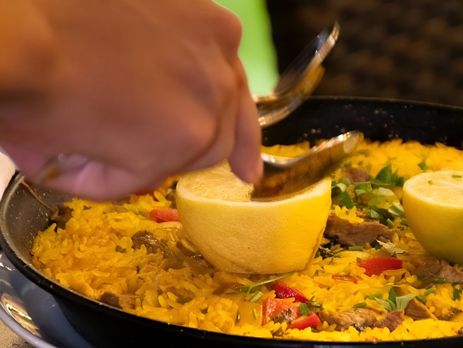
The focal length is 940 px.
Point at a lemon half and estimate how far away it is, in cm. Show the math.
Location: (250, 223)
Opposite edges: (177, 207), (320, 238)
Apparent size = √((320 − 177)² + (238 − 207)²) = 146 px
Actual size ≈ 7.0 cm
Depth = focal length × actual size ÷ apparent size = 940 × 7.0 ÷ 146 = 45.1 cm
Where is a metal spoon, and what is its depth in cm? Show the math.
Location: (304, 167)
Opposite edges: (251, 193), (363, 137)
Apparent size = √((363 − 251)² + (193 − 137)²) = 125 px
Actual size ≈ 5.5 cm
Depth = focal length × actual size ÷ apparent size = 940 × 5.5 ÷ 125 = 41.4 cm
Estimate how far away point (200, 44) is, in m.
0.295
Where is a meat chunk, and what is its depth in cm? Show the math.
Location: (362, 319)
Opposite edges: (320, 319), (404, 319)
Apparent size = 404 − 320 = 84 px
Actual size ≈ 3.7 cm
Depth = focal length × actual size ÷ apparent size = 940 × 3.7 ÷ 84 = 41.4 cm
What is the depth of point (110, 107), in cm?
28.2
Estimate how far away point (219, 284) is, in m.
0.456
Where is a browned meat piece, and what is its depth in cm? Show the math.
Location: (355, 232)
Opposite edges: (324, 230), (393, 234)
Apparent size = √((393 − 324)² + (234 − 230)²) = 69 px
Actual size ≈ 3.6 cm
Depth = focal length × actual size ÷ apparent size = 940 × 3.6 ÷ 69 = 49.0 cm
